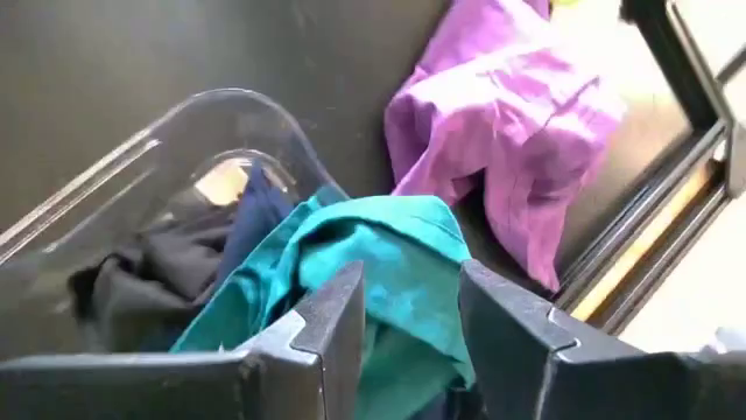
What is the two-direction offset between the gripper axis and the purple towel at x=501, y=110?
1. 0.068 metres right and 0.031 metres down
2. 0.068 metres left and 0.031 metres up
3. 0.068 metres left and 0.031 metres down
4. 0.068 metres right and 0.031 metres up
4
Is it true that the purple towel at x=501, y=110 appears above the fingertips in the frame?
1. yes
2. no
1
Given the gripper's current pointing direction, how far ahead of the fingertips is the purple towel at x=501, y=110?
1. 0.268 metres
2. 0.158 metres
2
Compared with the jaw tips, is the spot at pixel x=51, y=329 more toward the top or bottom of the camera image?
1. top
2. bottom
2
